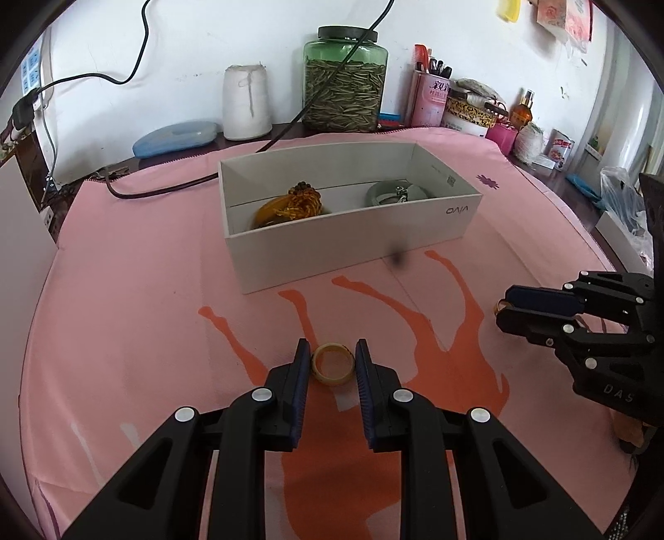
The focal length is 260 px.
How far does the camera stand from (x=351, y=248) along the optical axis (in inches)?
6.10

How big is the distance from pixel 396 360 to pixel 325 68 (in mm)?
356

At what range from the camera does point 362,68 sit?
250mm

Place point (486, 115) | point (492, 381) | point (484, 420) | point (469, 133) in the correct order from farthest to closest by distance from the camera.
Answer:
1. point (469, 133)
2. point (486, 115)
3. point (492, 381)
4. point (484, 420)

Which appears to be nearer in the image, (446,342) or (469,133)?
(446,342)

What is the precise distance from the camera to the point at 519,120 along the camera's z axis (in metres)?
0.38

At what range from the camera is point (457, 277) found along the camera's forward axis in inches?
6.72

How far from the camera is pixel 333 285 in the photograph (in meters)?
0.16

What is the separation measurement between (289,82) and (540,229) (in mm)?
419

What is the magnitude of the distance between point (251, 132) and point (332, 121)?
0.12 meters

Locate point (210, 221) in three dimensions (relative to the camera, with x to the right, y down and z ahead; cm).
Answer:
(-10.1, -5.1, 18.9)

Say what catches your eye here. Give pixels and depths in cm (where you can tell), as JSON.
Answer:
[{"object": "black cable", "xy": [166, 190]}, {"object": "white vivo box", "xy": [332, 245], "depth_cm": 14.6}, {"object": "blue case", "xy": [176, 137], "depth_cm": 28.8}, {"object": "green glass jar", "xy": [344, 79]}, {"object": "white roll", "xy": [246, 102], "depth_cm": 26.8}, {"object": "pale green bangle", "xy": [392, 193]}]

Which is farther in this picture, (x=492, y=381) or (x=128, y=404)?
(x=492, y=381)

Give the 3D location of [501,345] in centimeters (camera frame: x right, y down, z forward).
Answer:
(11.0, 4.1, 13.7)

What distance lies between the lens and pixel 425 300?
156 mm

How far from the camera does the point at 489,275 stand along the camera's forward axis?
0.17m

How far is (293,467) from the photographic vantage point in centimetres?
9.1

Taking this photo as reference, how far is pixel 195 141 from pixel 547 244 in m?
0.48
